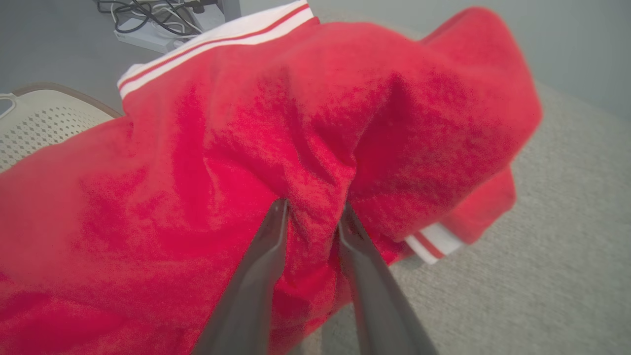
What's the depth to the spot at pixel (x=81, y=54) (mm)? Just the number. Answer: 710
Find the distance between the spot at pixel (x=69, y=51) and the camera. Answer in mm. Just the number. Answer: 713
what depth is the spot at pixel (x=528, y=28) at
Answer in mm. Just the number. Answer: 407
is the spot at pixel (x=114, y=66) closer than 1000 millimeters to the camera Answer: yes
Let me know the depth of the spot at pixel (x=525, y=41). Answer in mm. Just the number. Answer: 418
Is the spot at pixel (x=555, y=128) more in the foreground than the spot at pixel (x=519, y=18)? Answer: yes
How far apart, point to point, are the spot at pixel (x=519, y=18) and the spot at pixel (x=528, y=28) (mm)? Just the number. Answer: 25
